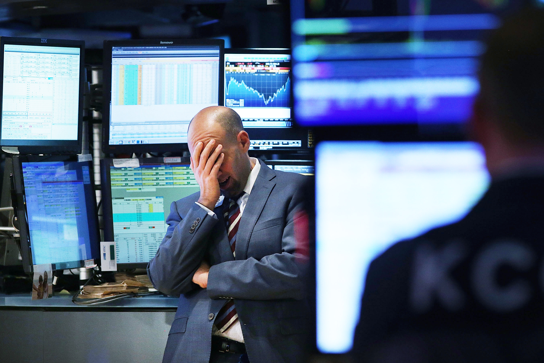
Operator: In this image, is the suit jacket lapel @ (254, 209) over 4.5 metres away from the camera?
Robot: No
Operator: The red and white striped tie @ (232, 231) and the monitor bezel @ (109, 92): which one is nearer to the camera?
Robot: The red and white striped tie
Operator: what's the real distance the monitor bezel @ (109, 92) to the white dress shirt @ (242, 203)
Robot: 0.76 metres
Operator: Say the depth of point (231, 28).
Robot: 2.99 metres
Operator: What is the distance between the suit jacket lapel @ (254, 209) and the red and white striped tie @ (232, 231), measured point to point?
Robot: 0.09 metres
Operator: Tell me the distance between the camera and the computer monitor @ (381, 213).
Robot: 1.03 metres
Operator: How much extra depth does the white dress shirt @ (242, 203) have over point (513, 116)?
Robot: 0.96 metres
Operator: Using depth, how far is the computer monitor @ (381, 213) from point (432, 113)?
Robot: 0.16 metres
